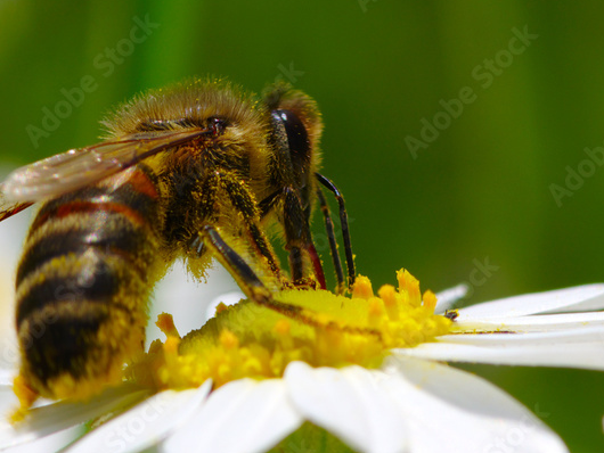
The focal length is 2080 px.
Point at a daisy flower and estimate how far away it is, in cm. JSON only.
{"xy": [323, 387], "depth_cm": 5.4}
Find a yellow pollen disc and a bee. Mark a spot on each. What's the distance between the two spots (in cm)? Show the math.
Yellow pollen disc: at (296, 336), depth ≈ 5.8 cm
Bee: at (156, 222), depth ≈ 6.6 cm
Gap in the image plane ≈ 0.6 cm
Depth gap = 6.6 − 5.8 = 0.8 cm
Distance = √(gap in the image plane² + depth gap²) = √(0.6² + 0.8²) = 1.0 cm
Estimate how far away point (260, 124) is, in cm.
7.0
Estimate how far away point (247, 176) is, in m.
0.070
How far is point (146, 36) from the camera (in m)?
0.073
